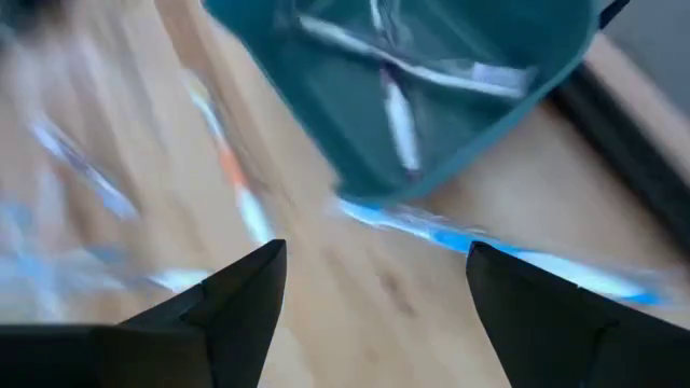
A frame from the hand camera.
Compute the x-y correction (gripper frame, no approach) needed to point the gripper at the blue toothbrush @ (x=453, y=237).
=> right 5.8 centimetres and down 4.8 centimetres
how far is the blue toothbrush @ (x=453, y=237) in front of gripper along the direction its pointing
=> 10.4 centimetres
